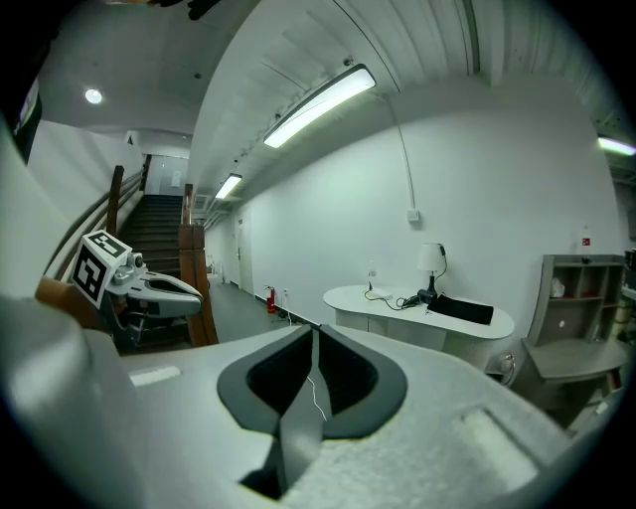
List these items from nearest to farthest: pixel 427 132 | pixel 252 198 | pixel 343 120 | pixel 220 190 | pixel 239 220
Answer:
pixel 427 132, pixel 343 120, pixel 220 190, pixel 252 198, pixel 239 220

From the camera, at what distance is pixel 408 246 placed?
3.627ft

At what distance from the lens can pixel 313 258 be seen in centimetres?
185.9

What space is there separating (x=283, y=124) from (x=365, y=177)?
0.92 m

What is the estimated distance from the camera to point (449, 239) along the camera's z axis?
2.904ft

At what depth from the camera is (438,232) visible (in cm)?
93.7

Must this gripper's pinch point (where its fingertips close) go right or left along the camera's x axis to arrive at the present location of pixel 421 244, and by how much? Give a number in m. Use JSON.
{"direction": "right", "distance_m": 0.827}

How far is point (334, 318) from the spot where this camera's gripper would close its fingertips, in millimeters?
1727

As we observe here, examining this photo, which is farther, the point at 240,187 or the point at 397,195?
the point at 240,187

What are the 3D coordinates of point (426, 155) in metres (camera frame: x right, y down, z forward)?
(0.876, -0.779, 0.912)

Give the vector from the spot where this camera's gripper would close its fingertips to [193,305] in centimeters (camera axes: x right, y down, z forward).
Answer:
(-16.3, 1.9, 6.0)

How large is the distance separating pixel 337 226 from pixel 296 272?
0.93 metres

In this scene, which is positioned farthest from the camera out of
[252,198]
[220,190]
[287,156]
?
[252,198]

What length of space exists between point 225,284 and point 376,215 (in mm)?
4948

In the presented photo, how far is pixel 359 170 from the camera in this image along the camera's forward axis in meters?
1.35

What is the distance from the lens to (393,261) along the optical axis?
3.950 feet

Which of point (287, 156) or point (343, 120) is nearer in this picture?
point (343, 120)

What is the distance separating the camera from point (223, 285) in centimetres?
431.1

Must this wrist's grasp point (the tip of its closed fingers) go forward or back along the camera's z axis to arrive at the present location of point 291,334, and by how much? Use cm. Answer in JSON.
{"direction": "back", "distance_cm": 2.4}

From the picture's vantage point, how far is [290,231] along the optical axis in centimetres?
214.1

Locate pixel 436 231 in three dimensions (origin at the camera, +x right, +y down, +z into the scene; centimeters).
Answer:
(90.0, -16.5, 94.6)

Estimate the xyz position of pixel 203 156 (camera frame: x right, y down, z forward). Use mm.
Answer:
(-1593, -1354, 1585)

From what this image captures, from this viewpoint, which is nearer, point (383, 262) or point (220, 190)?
point (383, 262)

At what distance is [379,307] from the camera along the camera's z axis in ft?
2.74

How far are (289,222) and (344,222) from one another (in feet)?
3.08

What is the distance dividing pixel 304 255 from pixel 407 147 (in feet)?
5.37

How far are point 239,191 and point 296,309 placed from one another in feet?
10.76
